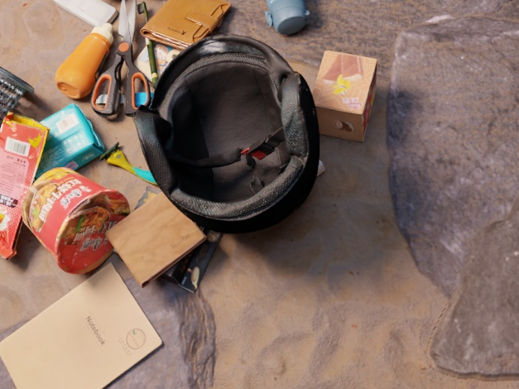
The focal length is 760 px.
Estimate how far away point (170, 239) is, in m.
1.08
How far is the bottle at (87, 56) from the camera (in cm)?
129.8
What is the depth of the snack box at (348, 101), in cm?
112.4
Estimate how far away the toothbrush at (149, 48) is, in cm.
128.3
